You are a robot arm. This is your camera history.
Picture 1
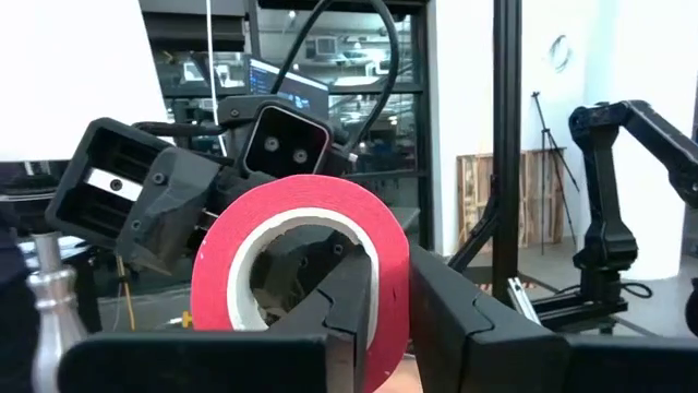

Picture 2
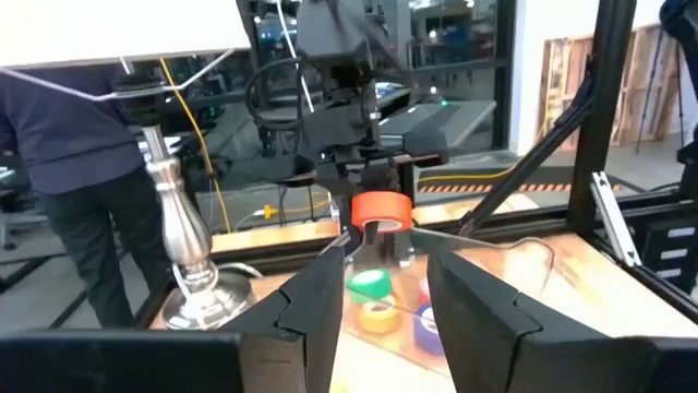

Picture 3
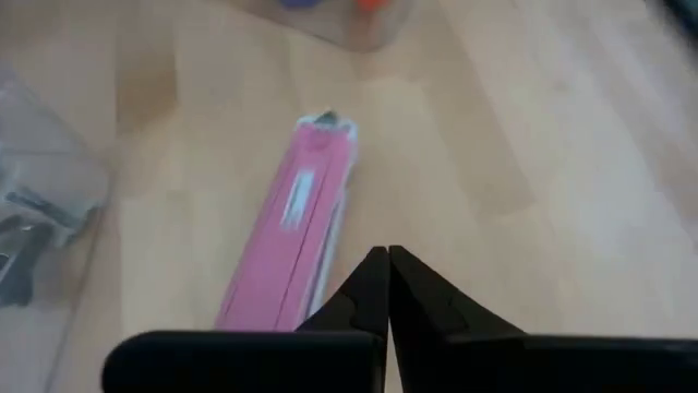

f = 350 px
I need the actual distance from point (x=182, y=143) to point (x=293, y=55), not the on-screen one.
0.11 m
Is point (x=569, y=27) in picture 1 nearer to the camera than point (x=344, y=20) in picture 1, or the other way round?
point (x=569, y=27) in picture 1
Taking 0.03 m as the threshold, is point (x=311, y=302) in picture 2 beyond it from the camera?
yes
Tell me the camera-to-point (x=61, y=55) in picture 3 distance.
0.29 m
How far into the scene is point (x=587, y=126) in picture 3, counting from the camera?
0.27 m
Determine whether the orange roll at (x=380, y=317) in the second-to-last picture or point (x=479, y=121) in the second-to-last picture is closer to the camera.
the orange roll at (x=380, y=317) in the second-to-last picture
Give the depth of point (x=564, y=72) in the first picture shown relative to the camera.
3.04 m
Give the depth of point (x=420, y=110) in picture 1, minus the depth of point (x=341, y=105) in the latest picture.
3.36 m
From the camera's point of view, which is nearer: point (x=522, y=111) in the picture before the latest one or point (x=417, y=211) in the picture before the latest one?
point (x=417, y=211) in the picture before the latest one
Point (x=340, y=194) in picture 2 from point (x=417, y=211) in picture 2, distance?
0.42 m
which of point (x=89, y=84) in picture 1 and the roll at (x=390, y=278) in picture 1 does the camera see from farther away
point (x=89, y=84) in picture 1
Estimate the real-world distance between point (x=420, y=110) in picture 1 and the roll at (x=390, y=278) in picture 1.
3.72 m
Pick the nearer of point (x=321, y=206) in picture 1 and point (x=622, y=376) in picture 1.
point (x=622, y=376) in picture 1
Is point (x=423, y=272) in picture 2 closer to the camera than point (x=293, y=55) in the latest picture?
no
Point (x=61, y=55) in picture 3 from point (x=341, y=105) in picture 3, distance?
0.24 m
